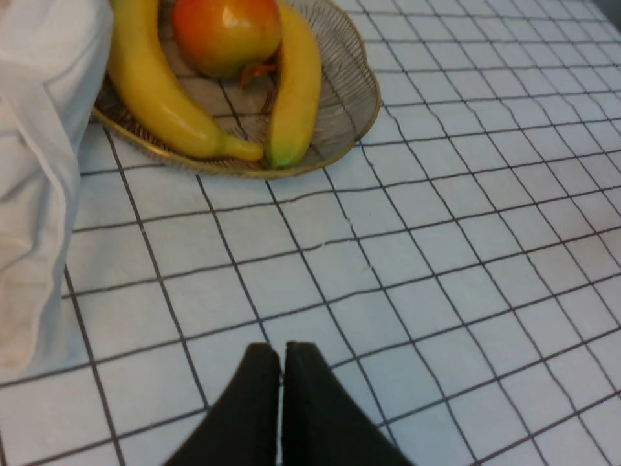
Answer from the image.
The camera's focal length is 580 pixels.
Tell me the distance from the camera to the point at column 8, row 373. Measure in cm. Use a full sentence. The point at column 8, row 373 is at a depth of 25.8 centimetres.
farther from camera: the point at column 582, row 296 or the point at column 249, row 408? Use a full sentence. As for the point at column 582, row 296 and the point at column 249, row 408, the farther away is the point at column 582, row 296.
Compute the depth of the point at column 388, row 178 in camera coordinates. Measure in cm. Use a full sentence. In this image, the depth of the point at column 388, row 178 is roughly 42.8 centimetres.
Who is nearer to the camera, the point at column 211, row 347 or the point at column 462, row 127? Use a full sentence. Of the point at column 462, row 127 and the point at column 211, row 347, the one nearer the lens is the point at column 211, row 347.
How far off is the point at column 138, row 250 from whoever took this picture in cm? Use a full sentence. The camera sees the point at column 138, row 250 at a depth of 31.8 centimetres.
